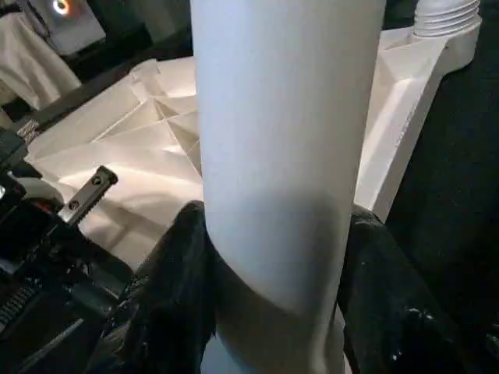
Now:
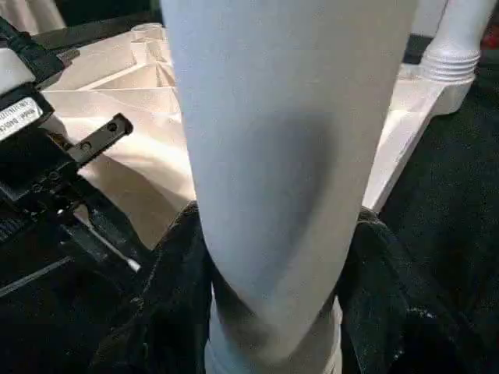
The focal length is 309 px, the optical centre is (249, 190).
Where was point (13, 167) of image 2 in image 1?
[7, 237]
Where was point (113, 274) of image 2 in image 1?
hidden
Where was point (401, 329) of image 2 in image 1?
on the gripper
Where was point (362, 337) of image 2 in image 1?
on the gripper
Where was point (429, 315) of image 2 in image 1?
on the gripper
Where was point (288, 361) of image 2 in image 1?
out of view
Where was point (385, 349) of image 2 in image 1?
on the gripper
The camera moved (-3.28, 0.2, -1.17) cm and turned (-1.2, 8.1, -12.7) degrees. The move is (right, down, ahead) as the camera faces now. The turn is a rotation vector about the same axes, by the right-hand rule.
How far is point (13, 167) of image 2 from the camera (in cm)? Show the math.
Same point in image 1: (7, 237)
Lens distortion: small
Without the rotation = (7, 237) rotated by (1.2, -8.1, 12.7) degrees = (-77, 169)
Parallax in x = -77 − 13 = -90 px
Pixels from centre = -77 − 249 = -326 px
Depth = (focal length × move right − pixels from centre × move ahead) ÷ parallax = (309 × (-3.28) − (-326) × (-1.17)) ÷ (-90) = (-1013.52 − 381.42) ÷ (-90) = -1394.94 ÷ (-90) = 15.5 cm
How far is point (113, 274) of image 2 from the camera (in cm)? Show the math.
Same point in image 1: hidden, so can't triangulate
Depth ≈ 16.5 cm
